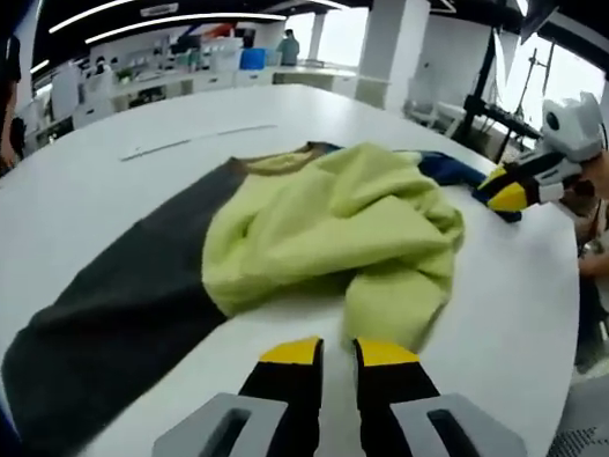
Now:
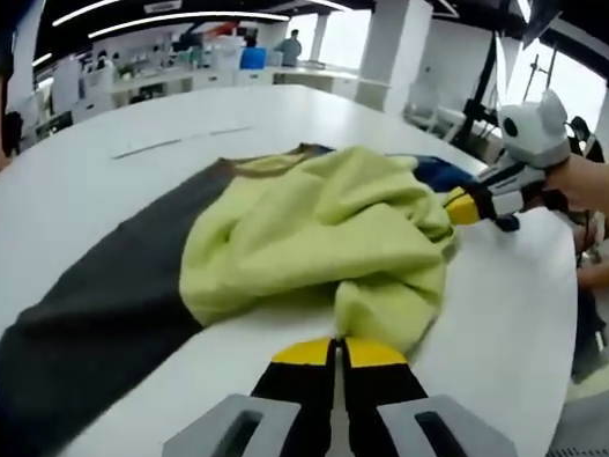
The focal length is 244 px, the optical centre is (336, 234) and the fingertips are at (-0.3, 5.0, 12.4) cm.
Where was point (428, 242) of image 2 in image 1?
[436, 231]
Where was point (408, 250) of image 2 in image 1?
[419, 238]
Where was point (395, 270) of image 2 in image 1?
[408, 256]
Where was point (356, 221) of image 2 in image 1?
[368, 213]
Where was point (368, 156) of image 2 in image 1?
[375, 152]
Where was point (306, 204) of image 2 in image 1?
[320, 198]
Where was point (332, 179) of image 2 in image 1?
[343, 175]
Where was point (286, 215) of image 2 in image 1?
[301, 209]
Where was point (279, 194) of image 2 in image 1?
[293, 190]
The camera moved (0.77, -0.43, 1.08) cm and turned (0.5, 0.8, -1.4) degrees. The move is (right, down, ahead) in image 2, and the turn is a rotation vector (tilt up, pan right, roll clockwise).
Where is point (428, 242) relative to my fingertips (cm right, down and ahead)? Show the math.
In image 1: (436, 231)
Lens distortion: small
Corrected for the turn = (436, 231) rotated by (-0.5, -0.8, 1.4) degrees = (432, 236)
Parallax in y = 236 − 242 = -6 px, too small to triangulate
Estimated depth ≈ 15.6 cm
Right of the camera ≈ 6.1 cm
Down from the camera ≈ 0.5 cm
Offset = (right, down, depth) − fingertips = (6.1, 0.5, 15.6) − (-0.3, 5.0, 12.4) = (6.4, -4.5, 3.2) cm
If I closed now, would that point be between the fingertips? no
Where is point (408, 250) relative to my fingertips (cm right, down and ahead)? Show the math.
In image 1: (419, 238)
Lens distortion: small
Corrected for the turn = (419, 238) rotated by (-0.5, -0.8, 1.4) degrees = (415, 242)
Parallax in y = 242 − 250 = -8 px, too small to triangulate
Estimated depth ≈ 14.6 cm
Right of the camera = (x − centre x) × depth ÷ focal length = (408 − 336) × 14.6 ÷ 244 = 4.3 cm
Down from the camera = (y − centre y) × depth ÷ focal length = (250 − 234) × 14.6 ÷ 244 = 1.0 cm
Offset = (right, down, depth) − fingertips = (4.3, 1.0, 14.6) − (-0.3, 5.0, 12.4) = (4.6, -4.0, 2.2) cm
If I closed now, would that point be between the fingertips? no
